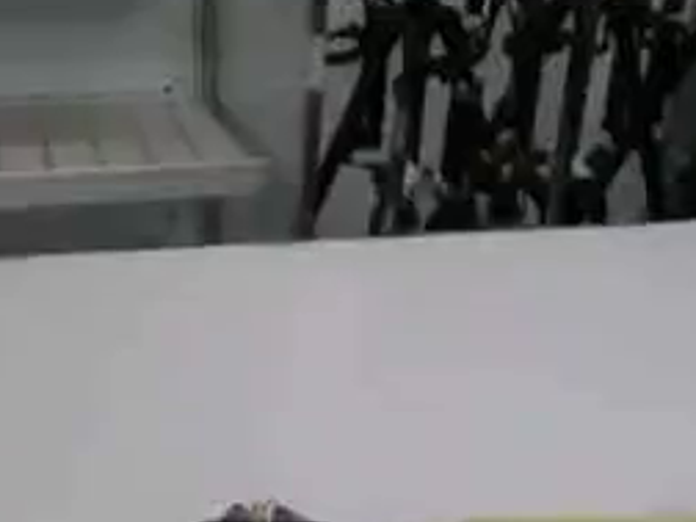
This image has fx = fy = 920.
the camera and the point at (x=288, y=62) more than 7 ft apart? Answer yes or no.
no
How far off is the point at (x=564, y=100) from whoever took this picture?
4.4 ft
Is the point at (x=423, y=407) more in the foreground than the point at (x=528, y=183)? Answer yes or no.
yes
